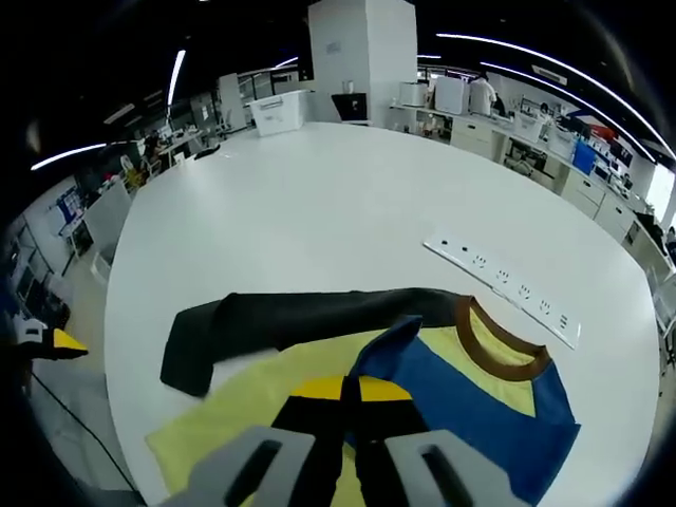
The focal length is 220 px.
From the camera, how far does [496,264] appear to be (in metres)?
0.283

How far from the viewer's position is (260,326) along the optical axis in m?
0.233

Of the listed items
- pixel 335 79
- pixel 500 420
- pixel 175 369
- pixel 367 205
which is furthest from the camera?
pixel 335 79

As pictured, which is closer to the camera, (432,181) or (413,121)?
(432,181)

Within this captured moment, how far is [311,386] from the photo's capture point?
9.4 cm

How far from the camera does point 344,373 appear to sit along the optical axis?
0.656 feet

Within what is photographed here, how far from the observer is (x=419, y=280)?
0.276m

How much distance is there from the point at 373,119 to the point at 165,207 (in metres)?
2.319

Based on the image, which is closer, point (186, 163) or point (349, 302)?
point (349, 302)

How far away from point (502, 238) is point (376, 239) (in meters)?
0.231

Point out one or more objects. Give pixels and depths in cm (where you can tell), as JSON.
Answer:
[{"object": "white pillar", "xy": [359, 53]}, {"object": "white power strip", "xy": [512, 290], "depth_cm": 24.9}, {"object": "brown collar", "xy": [504, 356], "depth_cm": 18.6}, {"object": "black sleeve", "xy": [306, 317], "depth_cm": 23.7}, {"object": "blue sleeve", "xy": [465, 412], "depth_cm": 15.1}]

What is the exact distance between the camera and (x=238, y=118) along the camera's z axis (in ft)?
14.055

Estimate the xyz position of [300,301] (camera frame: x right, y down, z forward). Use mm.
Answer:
(-55, 36, 259)

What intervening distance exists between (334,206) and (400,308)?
24.7 cm

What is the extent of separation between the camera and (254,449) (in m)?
0.045

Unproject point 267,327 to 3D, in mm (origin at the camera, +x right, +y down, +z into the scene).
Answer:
(-88, 63, 232)

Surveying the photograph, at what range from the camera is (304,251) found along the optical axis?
0.325m

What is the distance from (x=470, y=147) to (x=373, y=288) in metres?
2.065
